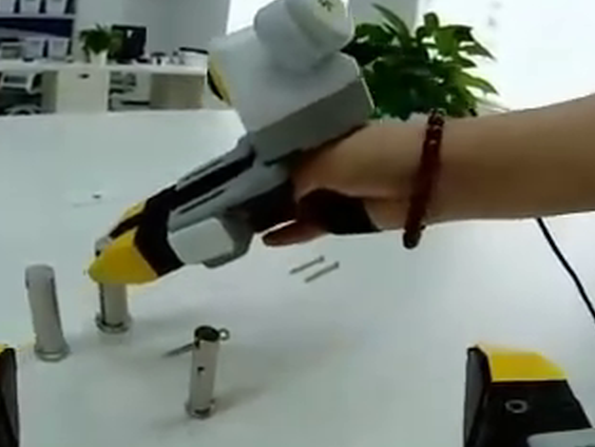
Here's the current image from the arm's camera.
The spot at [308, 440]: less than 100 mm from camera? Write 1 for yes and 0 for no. 0
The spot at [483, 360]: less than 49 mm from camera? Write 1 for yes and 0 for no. 0
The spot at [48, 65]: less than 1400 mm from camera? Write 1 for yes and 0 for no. 0
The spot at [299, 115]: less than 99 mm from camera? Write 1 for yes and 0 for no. 0
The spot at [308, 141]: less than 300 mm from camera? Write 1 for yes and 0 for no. 1
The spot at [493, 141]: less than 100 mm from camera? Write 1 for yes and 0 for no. 0
